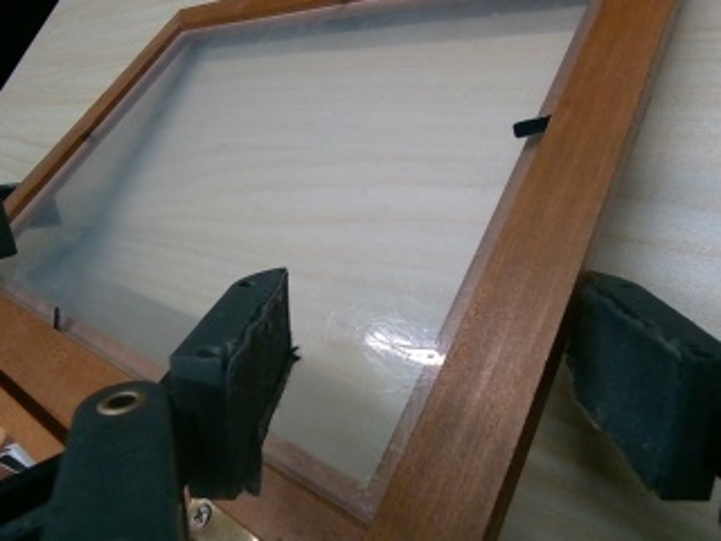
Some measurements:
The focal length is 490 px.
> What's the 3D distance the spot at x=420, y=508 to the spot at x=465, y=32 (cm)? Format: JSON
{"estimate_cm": 16.3}
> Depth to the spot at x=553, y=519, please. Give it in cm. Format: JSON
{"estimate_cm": 10.6}
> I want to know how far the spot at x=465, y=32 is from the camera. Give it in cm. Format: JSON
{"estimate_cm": 17.8}
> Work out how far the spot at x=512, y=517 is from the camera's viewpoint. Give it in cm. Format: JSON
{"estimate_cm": 11.0}
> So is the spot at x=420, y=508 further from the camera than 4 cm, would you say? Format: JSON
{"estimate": true}
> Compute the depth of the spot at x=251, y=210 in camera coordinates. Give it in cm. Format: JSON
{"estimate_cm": 20.2}
